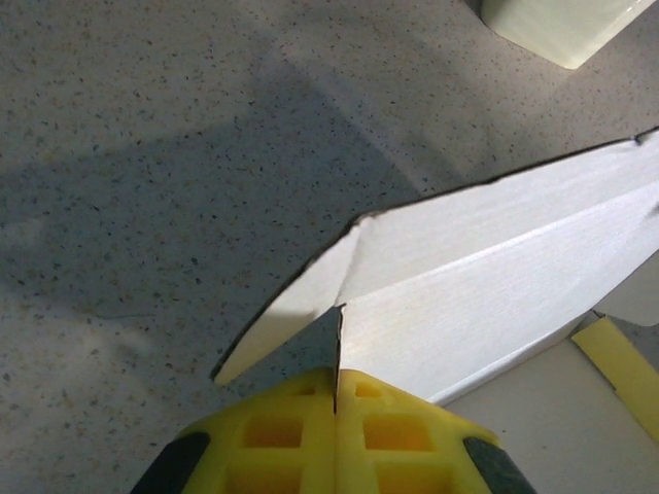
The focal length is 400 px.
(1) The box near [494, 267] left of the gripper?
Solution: no
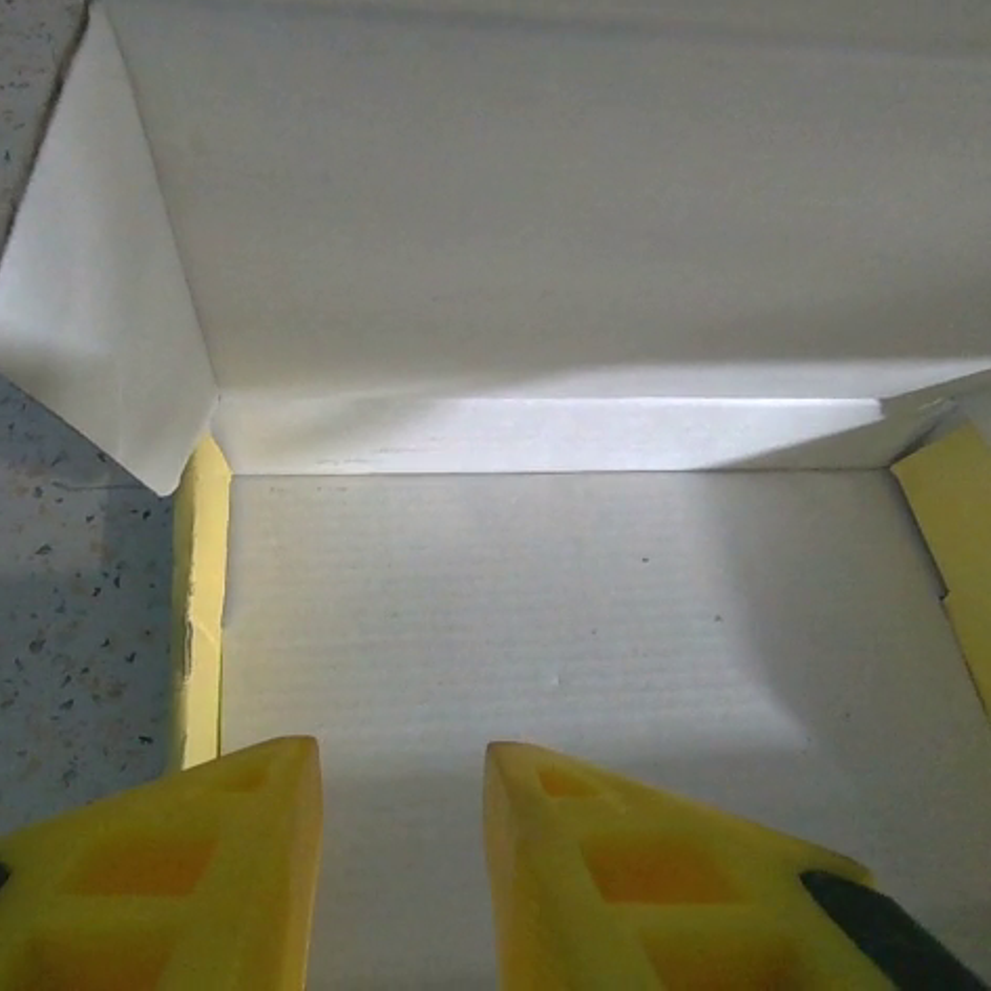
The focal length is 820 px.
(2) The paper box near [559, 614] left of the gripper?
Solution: no
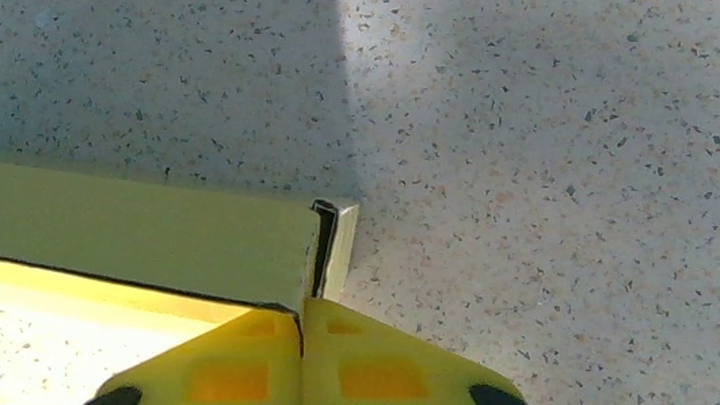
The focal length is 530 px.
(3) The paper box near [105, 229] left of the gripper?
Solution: yes
